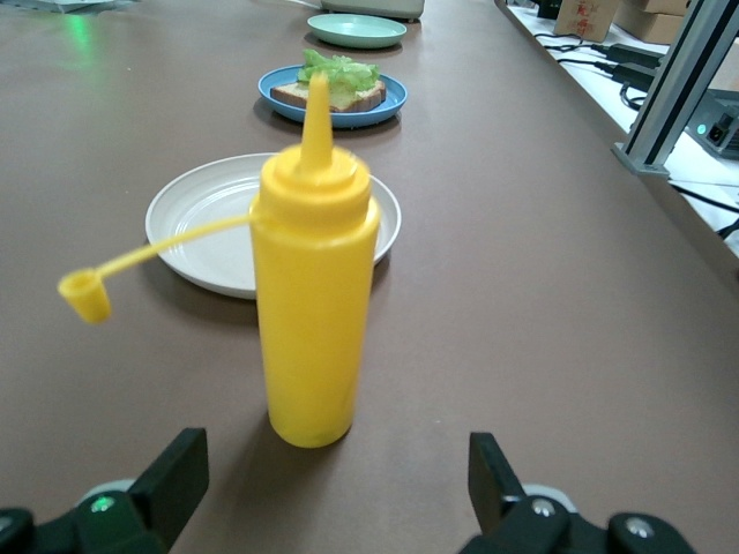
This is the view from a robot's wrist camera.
### How far must the arm move sideways so the gripper is aligned with the bottle at (314,312), in metres?
0.011 m to the left

### Along the approach direction, how far must the gripper still advance to reach the bottle at (314,312), in metres?
0.010 m

### Which vertical adjustment, up or down in the camera picture, aims the jaws straight at the bottle at (314,312)?
Up

